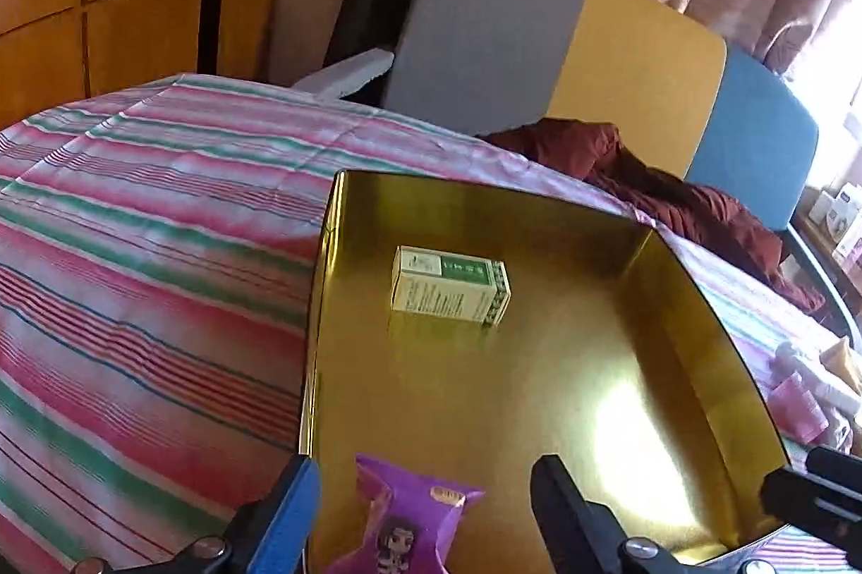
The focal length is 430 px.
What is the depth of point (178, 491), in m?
0.168
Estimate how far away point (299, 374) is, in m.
0.229
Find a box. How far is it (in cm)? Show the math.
Position in the image: (448, 285)
Edges: (392, 276), (509, 295)
Span in the image = sqrt((509 - 392)^2 + (295 - 276)^2) = 119 px
Real span: about 7.3 cm
Depth = focal length * real span / span in the image = 430 * 7.3 / 119 = 26.4 cm
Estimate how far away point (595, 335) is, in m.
0.301
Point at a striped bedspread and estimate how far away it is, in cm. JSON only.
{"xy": [104, 272], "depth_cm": 24.3}
